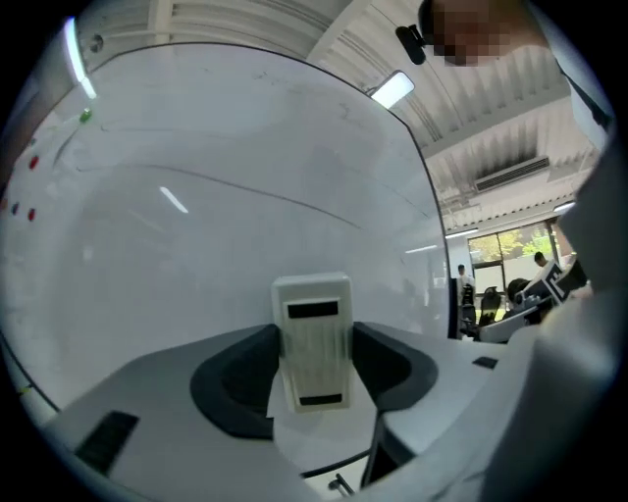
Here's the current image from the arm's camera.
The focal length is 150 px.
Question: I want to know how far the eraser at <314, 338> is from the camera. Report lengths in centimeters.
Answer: Approximately 9.3cm.

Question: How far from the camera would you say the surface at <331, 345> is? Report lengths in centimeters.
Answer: Around 9.3cm.

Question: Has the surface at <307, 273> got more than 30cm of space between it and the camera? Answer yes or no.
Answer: no

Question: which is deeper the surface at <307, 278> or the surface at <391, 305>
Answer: I think the surface at <391, 305>.

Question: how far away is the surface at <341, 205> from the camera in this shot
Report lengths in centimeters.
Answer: Maybe 19.6cm.

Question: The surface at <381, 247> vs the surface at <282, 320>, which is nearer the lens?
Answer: It looks like the surface at <282, 320> is nearer.

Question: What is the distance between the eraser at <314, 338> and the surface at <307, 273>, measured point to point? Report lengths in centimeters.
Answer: They're about 7.4cm apart.

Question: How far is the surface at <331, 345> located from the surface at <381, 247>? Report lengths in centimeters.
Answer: Straight line: 16.2cm.

